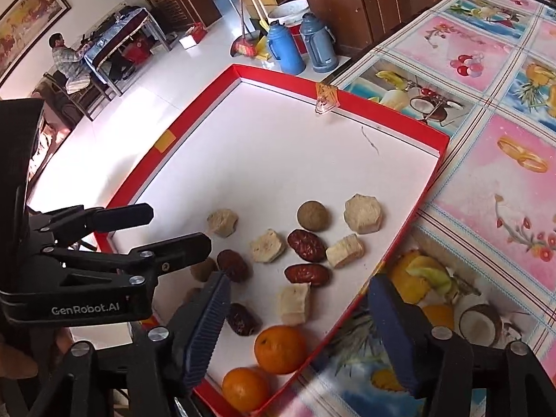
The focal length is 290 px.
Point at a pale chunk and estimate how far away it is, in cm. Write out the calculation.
Pixel: (293, 304)
Edges: (278, 305), (311, 305)
Size in pixels = 311 - 278 = 33 px
Physical size: about 2.1 cm
Depth = focal length * physical size / size in pixels = 290 * 2.1 / 33 = 18.5 cm
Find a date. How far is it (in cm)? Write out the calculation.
Pixel: (307, 275)
Edges: (284, 275), (331, 275)
Size in pixels = 331 - 284 = 47 px
Physical size: about 3.3 cm
Depth = focal length * physical size / size in pixels = 290 * 3.3 / 47 = 20.4 cm
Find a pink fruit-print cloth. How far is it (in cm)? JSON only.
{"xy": [521, 209], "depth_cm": 17.2}
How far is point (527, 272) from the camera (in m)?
0.150
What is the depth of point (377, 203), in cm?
19.6
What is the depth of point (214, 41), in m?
2.532
